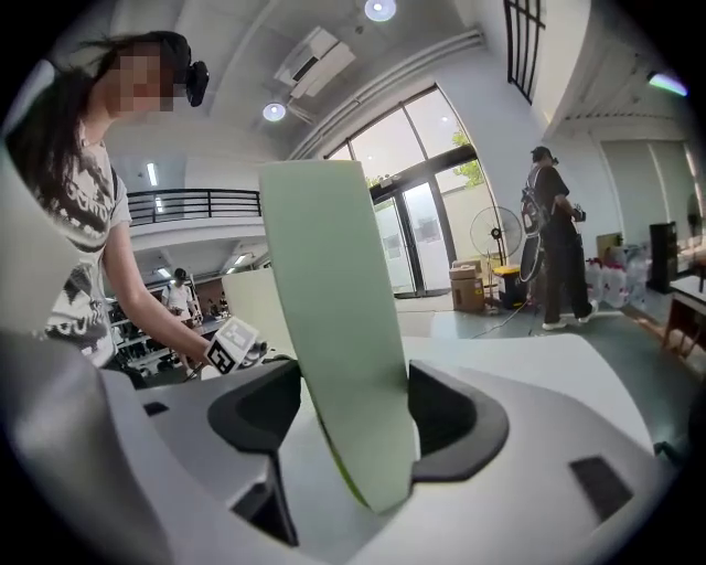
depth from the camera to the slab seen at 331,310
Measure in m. Approximately 0.07 m
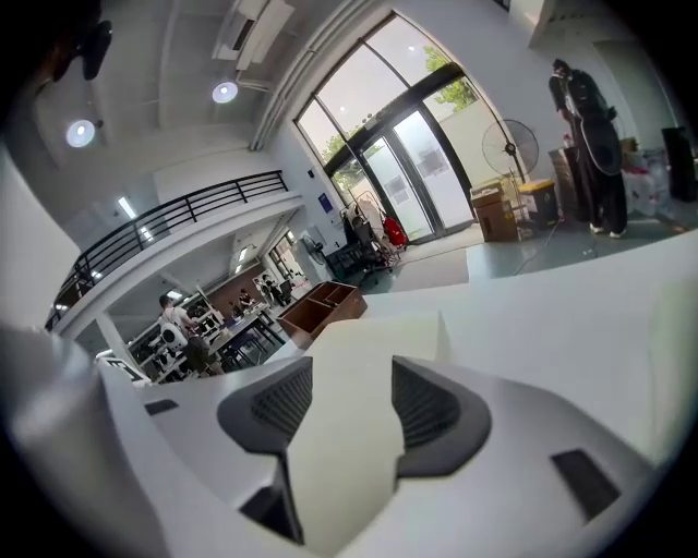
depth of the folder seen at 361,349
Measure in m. Approximately 0.23 m
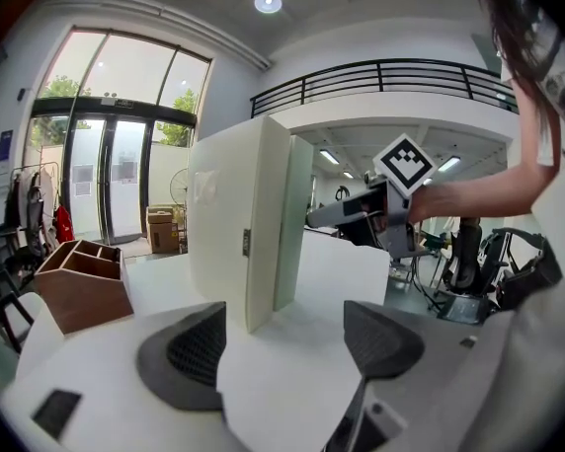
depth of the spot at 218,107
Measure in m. Approximately 2.76 m
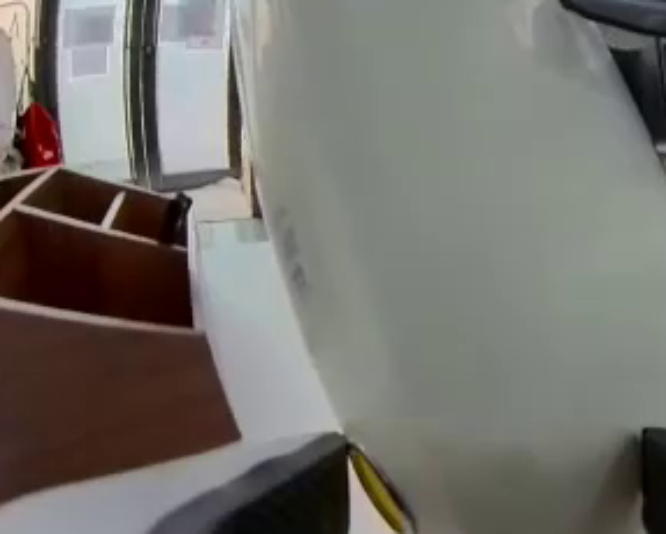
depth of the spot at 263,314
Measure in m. Approximately 0.31 m
